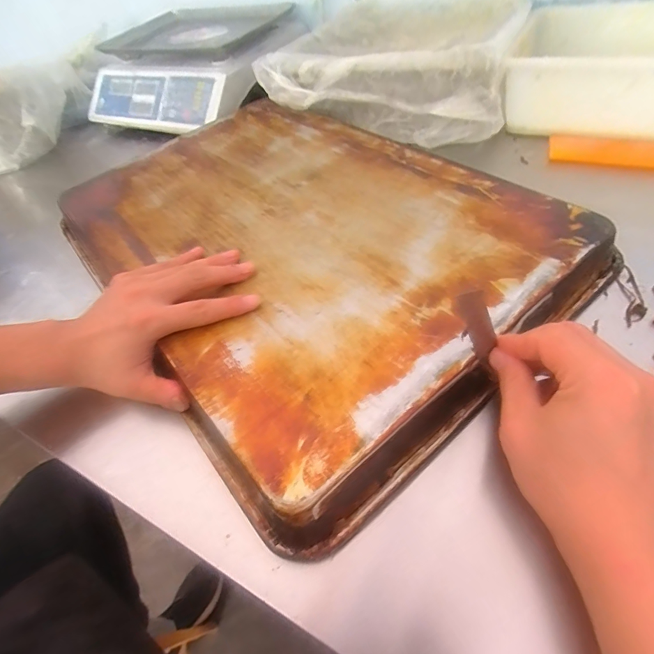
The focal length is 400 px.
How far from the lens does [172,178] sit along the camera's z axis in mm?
542

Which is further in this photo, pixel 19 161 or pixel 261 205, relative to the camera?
pixel 19 161

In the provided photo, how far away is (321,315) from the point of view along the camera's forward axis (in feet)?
1.11

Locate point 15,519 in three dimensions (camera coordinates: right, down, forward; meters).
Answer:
(-0.462, 0.285, 0.599)

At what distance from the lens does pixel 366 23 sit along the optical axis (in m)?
0.70

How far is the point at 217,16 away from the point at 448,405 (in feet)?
3.12

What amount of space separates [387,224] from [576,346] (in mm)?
223

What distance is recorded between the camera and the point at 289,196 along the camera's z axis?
469 millimetres

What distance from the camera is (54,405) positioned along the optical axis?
0.41 m

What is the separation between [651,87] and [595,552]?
0.52 metres

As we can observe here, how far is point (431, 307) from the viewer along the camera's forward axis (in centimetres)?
32.1

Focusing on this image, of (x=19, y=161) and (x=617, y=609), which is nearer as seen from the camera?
(x=617, y=609)

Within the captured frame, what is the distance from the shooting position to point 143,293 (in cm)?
34.2

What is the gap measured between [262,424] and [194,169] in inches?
16.09

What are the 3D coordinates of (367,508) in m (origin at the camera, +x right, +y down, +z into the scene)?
(0.027, 0.120, 0.266)

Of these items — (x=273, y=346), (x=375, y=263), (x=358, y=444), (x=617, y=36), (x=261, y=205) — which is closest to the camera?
(x=358, y=444)

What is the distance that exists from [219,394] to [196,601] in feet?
2.87

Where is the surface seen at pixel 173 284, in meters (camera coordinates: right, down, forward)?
(-0.134, -0.037, 0.352)

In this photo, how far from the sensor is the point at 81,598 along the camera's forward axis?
502 millimetres

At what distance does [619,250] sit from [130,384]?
45.3 centimetres

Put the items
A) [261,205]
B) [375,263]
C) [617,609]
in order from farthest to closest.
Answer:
[261,205]
[375,263]
[617,609]

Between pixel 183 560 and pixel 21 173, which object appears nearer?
pixel 21 173

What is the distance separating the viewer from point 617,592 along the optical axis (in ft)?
0.62
